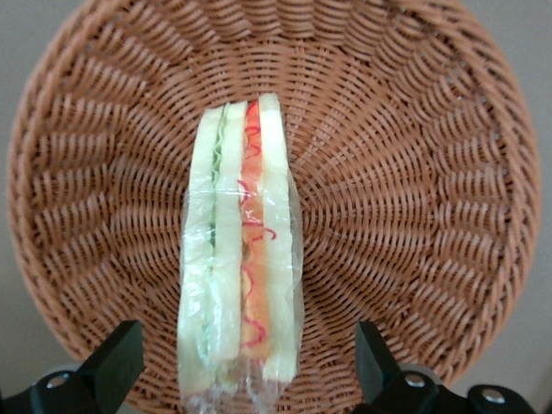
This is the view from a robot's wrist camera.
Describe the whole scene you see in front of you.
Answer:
A wrapped sandwich on white bread, with green and orange-red fillings showing, lies in a round brown woven basket. The basket rests on a plain grey surface. Two black gripper fingers reach in from the bottom corners of the view.
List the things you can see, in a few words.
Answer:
Wrapped sandwich, woven basket, black gripper fingers, grey surface
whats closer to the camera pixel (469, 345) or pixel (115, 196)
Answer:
Pixel (469, 345).
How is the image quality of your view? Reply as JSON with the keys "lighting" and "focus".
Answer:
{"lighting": "even and soft", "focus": "slightly soft"}
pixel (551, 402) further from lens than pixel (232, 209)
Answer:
yep
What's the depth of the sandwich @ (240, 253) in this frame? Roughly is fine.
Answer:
Around 154 millimeters.
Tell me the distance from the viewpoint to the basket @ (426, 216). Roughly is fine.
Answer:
Depth: 240 millimeters.
